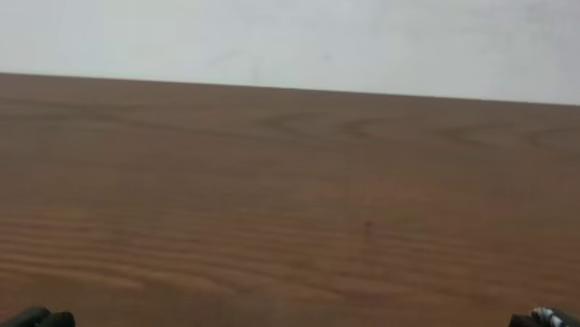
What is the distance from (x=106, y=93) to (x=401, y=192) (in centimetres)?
37.8

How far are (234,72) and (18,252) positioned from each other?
343mm

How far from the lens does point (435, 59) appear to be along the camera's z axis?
1.942ft

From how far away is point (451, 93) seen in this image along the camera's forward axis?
0.613 metres

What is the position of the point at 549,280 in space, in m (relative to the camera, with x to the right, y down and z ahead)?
(0.188, 0.085, 0.340)

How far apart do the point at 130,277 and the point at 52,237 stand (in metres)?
0.081

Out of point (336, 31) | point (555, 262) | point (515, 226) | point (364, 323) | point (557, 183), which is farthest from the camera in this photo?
point (336, 31)

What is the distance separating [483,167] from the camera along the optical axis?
0.470m

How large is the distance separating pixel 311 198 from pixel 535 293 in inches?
7.35

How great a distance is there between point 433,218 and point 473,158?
12.2 centimetres

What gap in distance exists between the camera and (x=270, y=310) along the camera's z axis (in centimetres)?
31.2

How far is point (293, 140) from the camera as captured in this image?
1.655ft

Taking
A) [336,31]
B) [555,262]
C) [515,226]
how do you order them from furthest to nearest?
[336,31] > [515,226] > [555,262]

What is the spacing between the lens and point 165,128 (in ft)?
1.697

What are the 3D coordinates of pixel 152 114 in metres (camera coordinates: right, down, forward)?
(-0.156, -0.056, 0.543)

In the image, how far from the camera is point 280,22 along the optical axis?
57.6 centimetres

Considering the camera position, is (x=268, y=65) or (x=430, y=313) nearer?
(x=430, y=313)

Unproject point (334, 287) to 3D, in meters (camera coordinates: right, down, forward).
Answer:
(0.031, 0.086, 0.330)

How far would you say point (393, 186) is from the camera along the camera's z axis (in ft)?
1.435

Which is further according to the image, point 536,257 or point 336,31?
point 336,31

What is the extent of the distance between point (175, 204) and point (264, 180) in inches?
3.26

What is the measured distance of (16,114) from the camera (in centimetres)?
53.5

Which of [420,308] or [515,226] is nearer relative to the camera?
[420,308]
